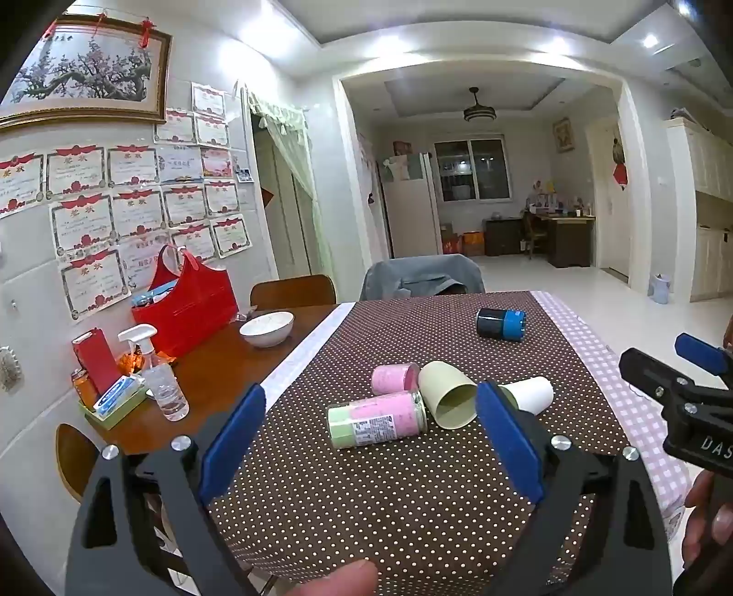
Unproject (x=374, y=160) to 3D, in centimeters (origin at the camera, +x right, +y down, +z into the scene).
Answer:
(8.5, -203.3, 355.8)

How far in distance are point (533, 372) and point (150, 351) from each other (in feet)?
2.48

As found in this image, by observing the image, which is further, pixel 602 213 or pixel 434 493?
pixel 602 213

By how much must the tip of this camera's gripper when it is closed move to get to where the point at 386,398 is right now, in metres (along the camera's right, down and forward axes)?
(0.026, 0.094, 0.249)

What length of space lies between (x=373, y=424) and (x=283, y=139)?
2187 mm

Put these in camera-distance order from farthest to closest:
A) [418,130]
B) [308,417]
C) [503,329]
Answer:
[418,130] → [503,329] → [308,417]

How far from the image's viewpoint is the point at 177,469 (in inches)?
2.23

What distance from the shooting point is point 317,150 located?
234.2 cm

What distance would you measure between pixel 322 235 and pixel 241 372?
2.03 metres

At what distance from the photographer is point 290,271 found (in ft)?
8.58

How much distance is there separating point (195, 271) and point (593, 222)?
14.471 feet

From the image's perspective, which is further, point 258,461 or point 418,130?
point 418,130

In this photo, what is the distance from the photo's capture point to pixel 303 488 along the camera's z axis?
12.22 inches

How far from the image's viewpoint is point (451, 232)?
4.88m

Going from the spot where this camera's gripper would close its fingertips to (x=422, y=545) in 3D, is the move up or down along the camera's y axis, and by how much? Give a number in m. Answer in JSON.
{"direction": "down", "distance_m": 0.215}

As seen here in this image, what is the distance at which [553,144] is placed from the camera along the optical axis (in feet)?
11.41

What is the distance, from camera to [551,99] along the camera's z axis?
2596 millimetres

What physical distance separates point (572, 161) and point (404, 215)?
290.7cm

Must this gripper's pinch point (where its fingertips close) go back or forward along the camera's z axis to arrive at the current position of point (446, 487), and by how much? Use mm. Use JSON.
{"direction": "forward", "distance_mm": 154}

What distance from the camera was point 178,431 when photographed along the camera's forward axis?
43.3 centimetres

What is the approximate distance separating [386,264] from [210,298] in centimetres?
73.8

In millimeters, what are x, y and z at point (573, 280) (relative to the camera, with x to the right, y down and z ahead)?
(2476, -310, 2747)

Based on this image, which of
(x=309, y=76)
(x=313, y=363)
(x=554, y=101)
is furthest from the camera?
(x=554, y=101)

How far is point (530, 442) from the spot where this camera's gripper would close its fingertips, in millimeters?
80

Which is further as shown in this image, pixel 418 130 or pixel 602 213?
pixel 418 130

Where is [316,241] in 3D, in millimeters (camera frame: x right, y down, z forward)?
(-483, -603, 2563)

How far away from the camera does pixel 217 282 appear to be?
0.99 m
